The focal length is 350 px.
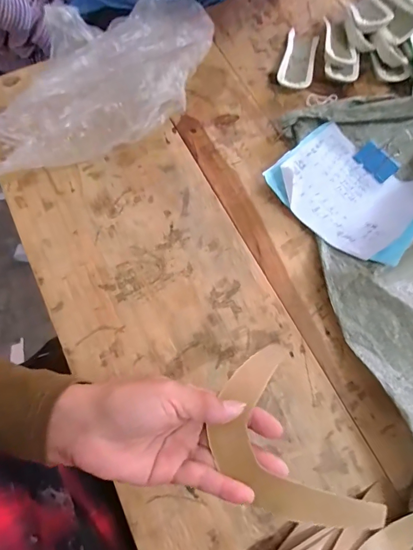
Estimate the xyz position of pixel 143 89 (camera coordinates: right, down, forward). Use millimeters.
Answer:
(-73, -213, 399)

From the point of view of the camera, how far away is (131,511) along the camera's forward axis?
1.049 ft

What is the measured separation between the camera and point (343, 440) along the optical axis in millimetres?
348

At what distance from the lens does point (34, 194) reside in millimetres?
432

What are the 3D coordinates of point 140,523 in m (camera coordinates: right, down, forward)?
(-0.060, 0.229, 0.319)

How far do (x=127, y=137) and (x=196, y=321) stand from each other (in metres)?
0.24

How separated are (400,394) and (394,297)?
3.74 inches

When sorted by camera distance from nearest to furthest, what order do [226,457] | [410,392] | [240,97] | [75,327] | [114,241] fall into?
1. [226,457]
2. [410,392]
3. [75,327]
4. [114,241]
5. [240,97]

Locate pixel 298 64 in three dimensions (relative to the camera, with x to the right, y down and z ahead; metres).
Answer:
(0.133, -0.305, 0.503)

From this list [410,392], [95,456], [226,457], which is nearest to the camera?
[95,456]

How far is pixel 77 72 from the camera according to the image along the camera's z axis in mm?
408

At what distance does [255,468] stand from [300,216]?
0.28m

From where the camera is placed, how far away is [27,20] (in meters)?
1.23

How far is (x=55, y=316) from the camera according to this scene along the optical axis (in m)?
0.38

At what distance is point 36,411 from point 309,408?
255mm

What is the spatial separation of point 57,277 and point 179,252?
0.14 meters

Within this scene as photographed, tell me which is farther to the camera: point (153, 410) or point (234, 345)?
point (234, 345)

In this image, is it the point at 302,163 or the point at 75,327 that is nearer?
the point at 75,327

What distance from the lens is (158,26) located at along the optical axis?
1.431 feet

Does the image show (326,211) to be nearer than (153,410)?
No

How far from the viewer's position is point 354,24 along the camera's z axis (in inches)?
18.98

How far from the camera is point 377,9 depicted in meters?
0.53

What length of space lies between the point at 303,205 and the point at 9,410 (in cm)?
36.1
